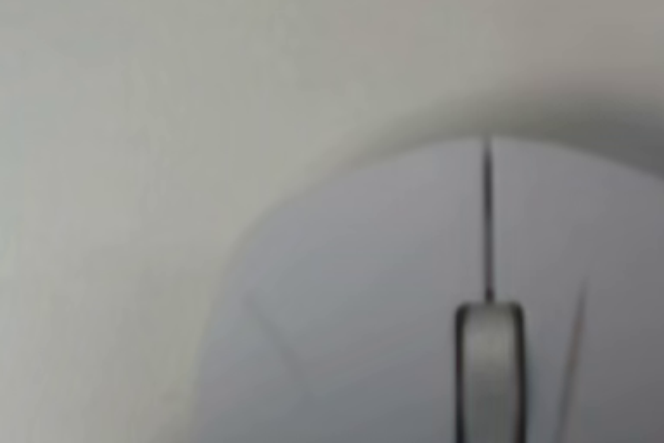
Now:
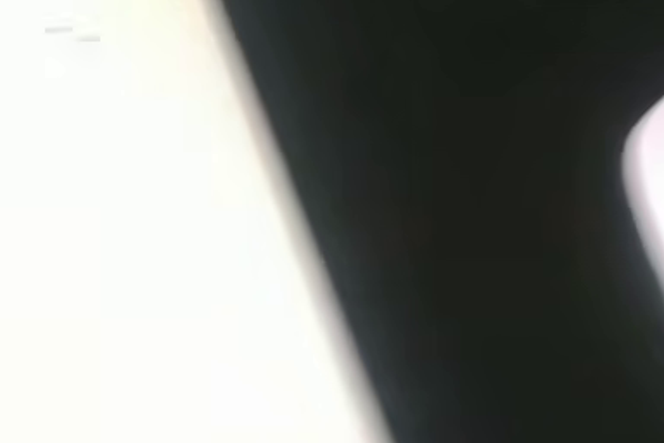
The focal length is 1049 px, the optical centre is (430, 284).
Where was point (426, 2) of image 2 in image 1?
out of view
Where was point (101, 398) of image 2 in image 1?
out of view
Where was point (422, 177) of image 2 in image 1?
out of view
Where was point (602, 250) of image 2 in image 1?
out of view
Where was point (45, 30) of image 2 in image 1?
out of view
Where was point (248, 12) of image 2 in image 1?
out of view
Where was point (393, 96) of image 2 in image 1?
out of view
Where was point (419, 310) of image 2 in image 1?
out of view
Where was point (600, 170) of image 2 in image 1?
out of view
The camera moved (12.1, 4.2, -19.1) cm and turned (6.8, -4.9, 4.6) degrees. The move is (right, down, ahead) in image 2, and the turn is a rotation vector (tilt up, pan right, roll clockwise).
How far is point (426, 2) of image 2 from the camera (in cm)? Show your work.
Match in image 1: out of view, so can't triangulate
Depth ≈ 28.8 cm
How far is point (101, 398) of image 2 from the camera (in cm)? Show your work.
Match in image 1: out of view, so can't triangulate
Depth ≈ 32.4 cm
